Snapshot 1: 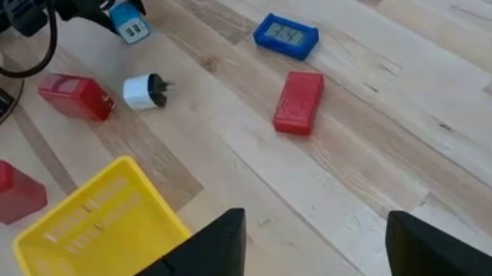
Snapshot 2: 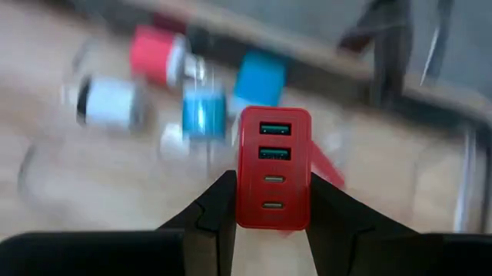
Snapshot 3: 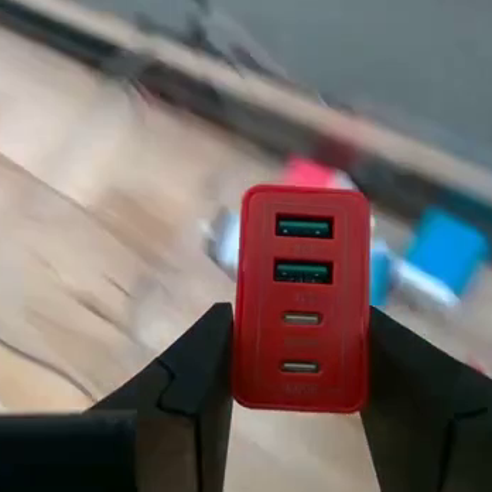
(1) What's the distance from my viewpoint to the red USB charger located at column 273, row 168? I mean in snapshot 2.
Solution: 9.0 centimeters
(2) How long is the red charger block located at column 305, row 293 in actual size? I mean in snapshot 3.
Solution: 4.5 centimeters
